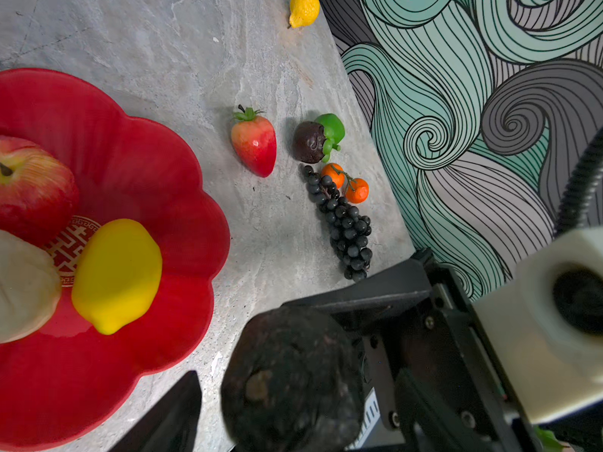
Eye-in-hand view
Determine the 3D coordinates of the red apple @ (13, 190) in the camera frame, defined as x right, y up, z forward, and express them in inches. -7.2, 1.0, 6.5
